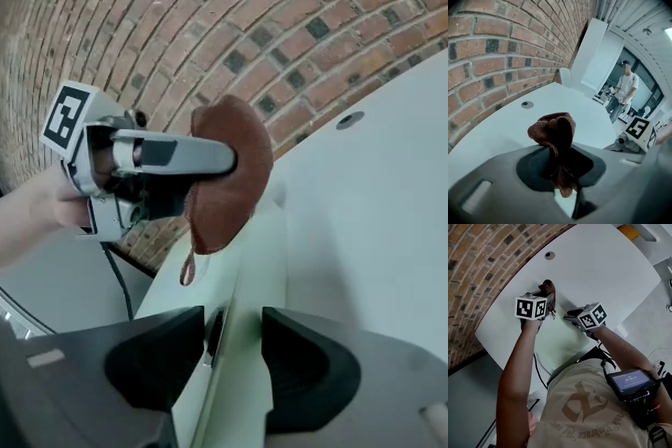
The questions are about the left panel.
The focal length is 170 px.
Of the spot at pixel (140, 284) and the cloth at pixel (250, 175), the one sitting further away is the spot at pixel (140, 284).
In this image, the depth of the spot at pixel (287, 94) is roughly 0.30 m.
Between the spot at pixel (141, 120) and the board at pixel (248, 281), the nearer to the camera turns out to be the board at pixel (248, 281).
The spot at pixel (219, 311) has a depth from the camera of 0.11 m.
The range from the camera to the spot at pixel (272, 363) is 0.08 m.
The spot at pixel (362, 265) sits 0.10 m from the camera.
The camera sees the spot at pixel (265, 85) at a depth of 0.30 m.
